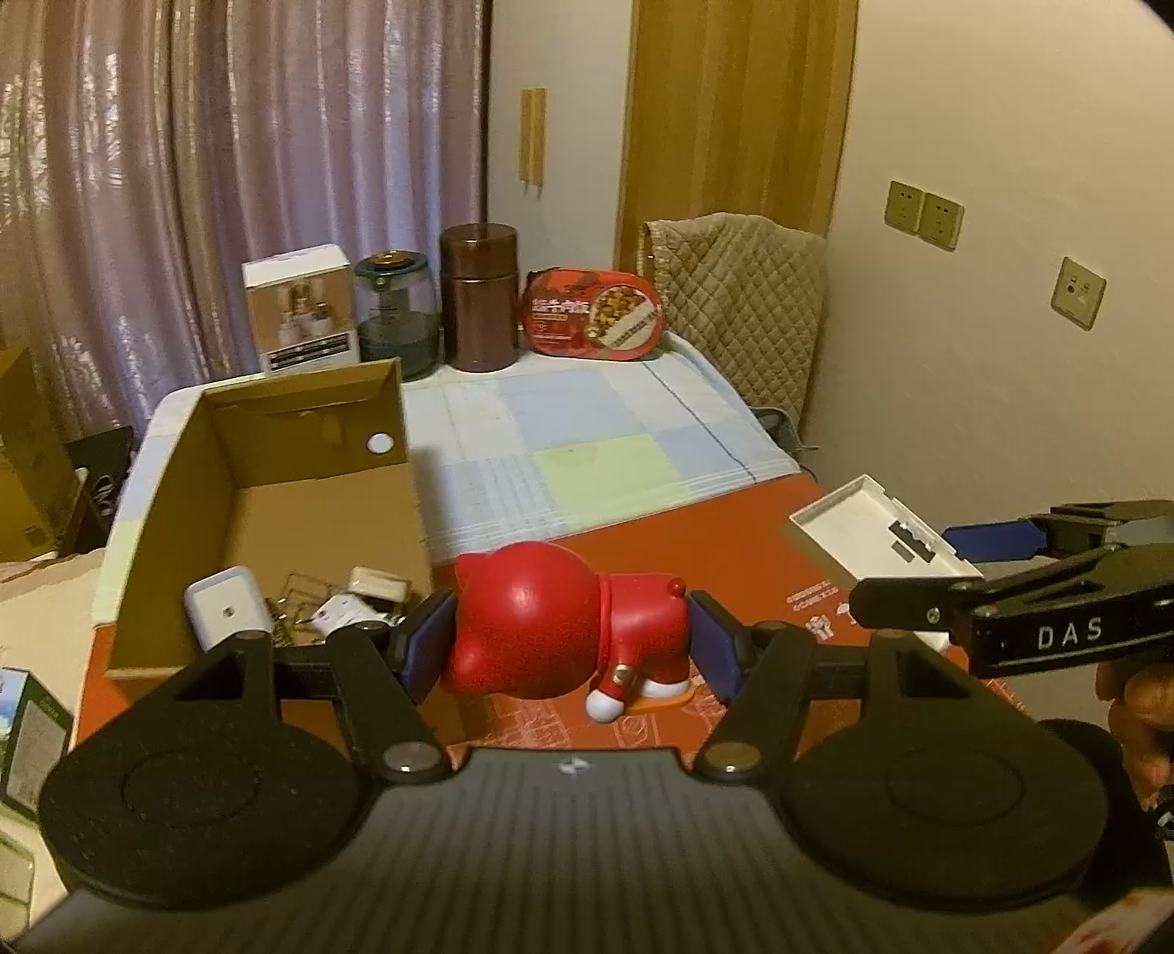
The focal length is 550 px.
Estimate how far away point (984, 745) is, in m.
0.050
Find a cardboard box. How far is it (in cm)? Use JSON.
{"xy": [299, 293], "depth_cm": 58.1}
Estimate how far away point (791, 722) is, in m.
0.066
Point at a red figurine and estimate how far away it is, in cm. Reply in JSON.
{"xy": [544, 624], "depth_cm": 12.9}
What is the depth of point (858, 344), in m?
1.011
